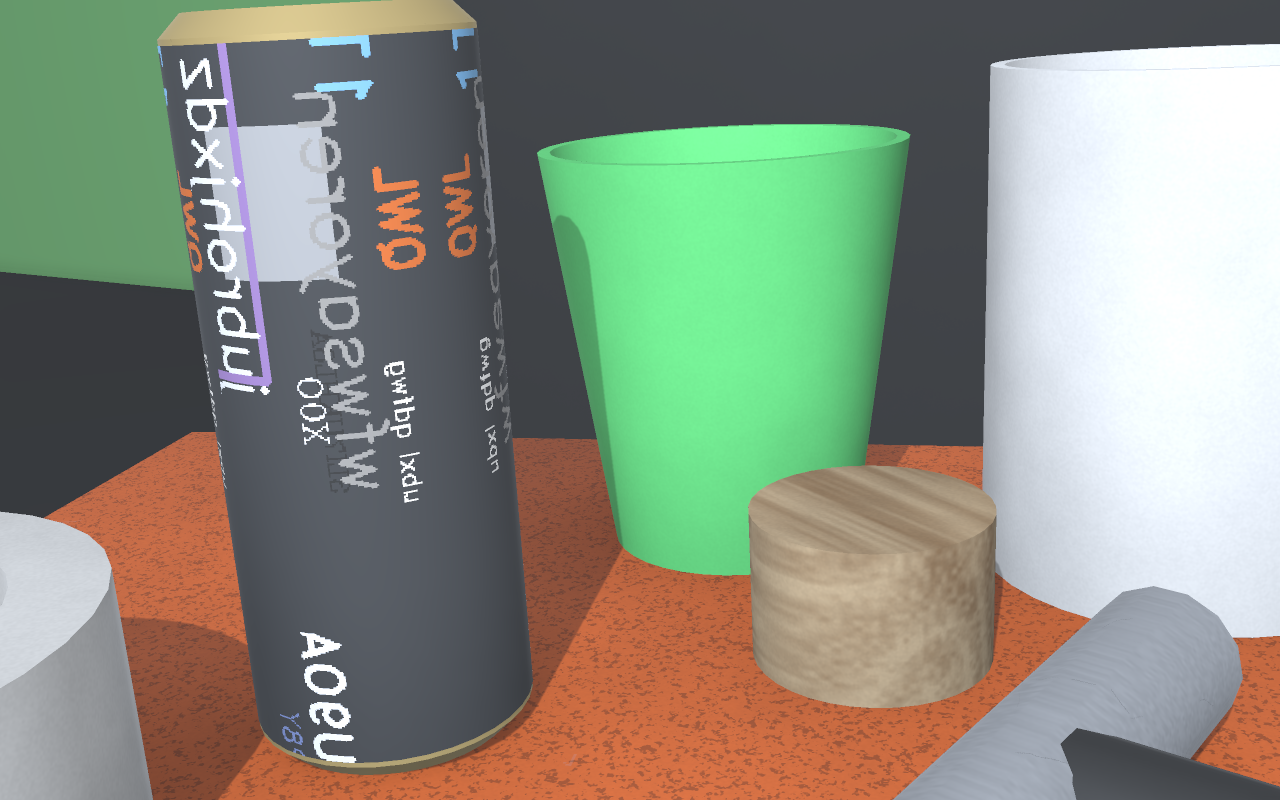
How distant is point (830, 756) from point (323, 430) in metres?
0.107

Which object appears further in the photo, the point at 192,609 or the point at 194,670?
the point at 192,609

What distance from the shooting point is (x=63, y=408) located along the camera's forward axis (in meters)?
2.908

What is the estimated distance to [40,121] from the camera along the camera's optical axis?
14.269 ft

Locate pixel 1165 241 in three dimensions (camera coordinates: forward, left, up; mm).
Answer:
(257, -101, 31)

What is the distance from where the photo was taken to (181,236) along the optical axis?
13.524 feet

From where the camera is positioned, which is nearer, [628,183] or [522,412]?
[628,183]

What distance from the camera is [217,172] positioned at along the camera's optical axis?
0.212 meters

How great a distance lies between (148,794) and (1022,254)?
199mm

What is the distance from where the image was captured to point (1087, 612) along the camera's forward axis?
28.7 cm

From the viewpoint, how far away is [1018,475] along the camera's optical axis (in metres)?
0.296

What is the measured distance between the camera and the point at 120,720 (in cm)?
21.0

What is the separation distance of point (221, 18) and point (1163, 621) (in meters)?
0.182

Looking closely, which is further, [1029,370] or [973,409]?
[973,409]

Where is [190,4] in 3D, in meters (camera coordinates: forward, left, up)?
(3.830, 1.287, 1.132)

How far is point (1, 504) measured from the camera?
2.324 m

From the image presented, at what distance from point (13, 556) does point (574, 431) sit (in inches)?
20.85
